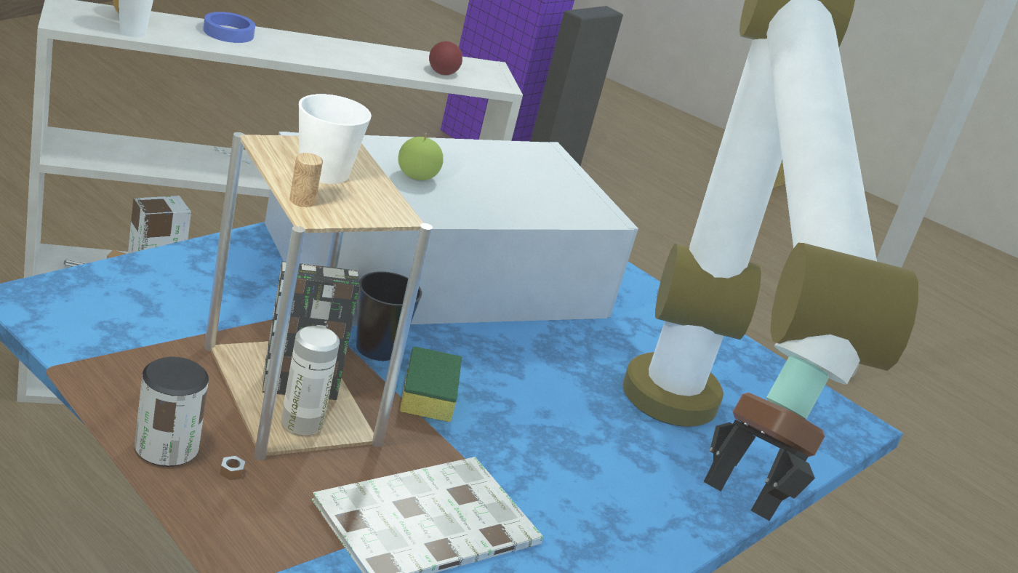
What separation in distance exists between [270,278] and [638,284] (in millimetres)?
624

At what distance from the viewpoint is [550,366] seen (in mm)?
1897

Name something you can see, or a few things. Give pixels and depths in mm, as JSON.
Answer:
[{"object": "cup", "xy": [379, 313], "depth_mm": 1758}]

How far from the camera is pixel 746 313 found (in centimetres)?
176.0

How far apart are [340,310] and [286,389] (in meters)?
0.118

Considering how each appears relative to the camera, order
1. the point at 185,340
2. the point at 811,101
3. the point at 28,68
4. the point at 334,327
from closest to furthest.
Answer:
the point at 811,101 < the point at 334,327 < the point at 185,340 < the point at 28,68

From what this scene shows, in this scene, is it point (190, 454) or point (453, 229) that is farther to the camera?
point (453, 229)

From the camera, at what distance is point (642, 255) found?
13.112 feet

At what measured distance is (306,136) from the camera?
4.920ft

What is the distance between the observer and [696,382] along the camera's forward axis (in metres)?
1.840

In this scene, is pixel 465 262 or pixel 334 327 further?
pixel 465 262

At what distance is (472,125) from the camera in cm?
436.1

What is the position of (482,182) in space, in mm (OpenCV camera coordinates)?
(-41, -159, 2001)

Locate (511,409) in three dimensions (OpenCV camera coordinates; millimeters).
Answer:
(3, 168, 1780)

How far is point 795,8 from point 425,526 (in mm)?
777

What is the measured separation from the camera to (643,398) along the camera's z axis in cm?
183.6

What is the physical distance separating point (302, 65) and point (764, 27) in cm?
109.0

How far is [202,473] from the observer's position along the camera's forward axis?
151.9cm
